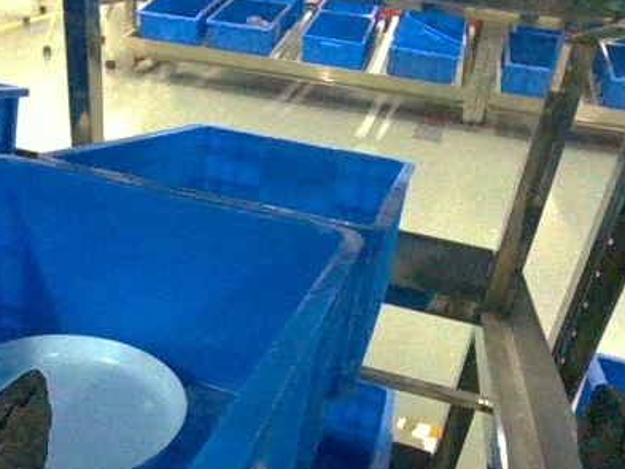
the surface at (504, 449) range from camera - 608 millimetres.
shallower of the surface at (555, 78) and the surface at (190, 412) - The surface at (190, 412).
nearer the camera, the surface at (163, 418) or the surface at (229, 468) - The surface at (229, 468).
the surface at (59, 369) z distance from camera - 501 millimetres.
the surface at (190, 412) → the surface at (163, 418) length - 43 millimetres.
